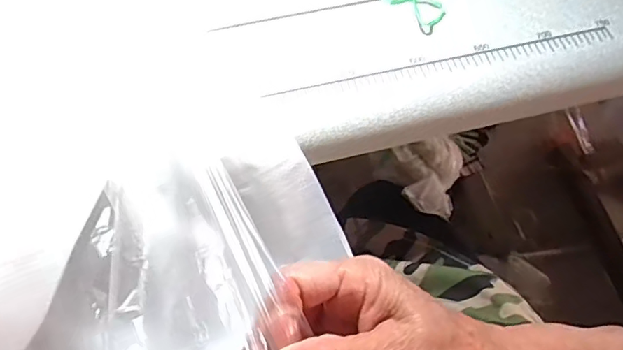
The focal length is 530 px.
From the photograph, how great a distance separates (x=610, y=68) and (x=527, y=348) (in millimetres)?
231

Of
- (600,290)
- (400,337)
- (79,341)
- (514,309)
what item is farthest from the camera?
(600,290)

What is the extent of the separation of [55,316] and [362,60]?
25.8cm

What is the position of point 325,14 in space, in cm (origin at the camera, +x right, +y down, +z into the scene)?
(1.0, -12.0, 40.3)

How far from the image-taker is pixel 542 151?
3.352ft

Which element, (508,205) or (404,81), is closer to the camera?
(404,81)

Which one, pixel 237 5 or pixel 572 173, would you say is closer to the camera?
pixel 237 5

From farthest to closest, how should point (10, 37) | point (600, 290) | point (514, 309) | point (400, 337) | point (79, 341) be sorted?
point (600, 290)
point (514, 309)
point (10, 37)
point (79, 341)
point (400, 337)

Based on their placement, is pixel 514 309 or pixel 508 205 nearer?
pixel 514 309

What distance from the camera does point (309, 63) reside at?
38.1 centimetres

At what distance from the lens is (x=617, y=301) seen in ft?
2.949

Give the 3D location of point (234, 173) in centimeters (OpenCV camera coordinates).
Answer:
(-4.9, -0.1, 34.1)

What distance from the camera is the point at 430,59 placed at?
382mm

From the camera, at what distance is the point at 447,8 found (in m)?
0.400

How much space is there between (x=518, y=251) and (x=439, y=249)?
0.553m

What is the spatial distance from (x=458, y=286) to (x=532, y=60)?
0.641ft

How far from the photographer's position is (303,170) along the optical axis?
0.364m

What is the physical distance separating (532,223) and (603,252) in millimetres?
124

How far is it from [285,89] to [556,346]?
22.8 centimetres

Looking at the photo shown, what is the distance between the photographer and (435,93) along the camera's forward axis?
14.78 inches

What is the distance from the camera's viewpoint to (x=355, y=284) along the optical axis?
9.64 inches

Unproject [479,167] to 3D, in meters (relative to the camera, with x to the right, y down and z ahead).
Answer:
(0.302, -0.013, 0.961)

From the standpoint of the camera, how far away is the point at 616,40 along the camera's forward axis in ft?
1.282
